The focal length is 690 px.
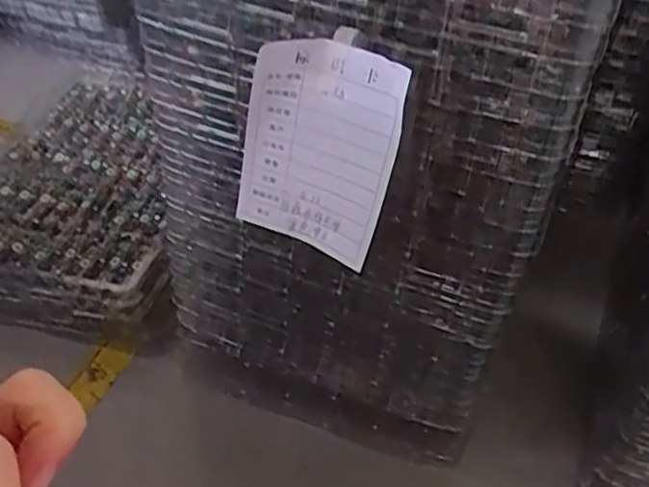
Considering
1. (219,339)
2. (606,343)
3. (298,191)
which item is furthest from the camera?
(606,343)

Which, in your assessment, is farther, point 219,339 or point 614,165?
point 614,165

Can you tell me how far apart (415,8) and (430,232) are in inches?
6.61

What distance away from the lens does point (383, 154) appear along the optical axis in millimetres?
440

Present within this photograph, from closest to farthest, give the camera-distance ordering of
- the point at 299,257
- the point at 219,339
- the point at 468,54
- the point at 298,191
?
1. the point at 468,54
2. the point at 298,191
3. the point at 299,257
4. the point at 219,339

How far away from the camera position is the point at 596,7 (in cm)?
35.7

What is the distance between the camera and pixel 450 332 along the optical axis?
0.56m

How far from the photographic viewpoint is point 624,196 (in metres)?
0.85

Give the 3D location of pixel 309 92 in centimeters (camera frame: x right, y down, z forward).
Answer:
(-1.0, -9.7, 44.2)

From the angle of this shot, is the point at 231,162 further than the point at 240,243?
No

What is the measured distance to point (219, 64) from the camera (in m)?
0.48

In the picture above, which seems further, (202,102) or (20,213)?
(20,213)

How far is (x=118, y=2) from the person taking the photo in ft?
3.55

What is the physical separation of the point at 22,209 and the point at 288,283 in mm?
414

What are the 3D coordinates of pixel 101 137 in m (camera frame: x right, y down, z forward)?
(-0.302, -0.144, 0.934)

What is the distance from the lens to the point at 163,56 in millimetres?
498

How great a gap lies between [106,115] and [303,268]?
52.7cm

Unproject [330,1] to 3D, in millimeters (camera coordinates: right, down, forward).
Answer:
(4, -145, 413)

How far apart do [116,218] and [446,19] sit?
54.4cm

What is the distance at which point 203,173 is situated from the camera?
553 mm

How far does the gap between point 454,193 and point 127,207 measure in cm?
48.8

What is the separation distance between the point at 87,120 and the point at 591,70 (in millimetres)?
754

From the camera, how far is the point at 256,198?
0.49m
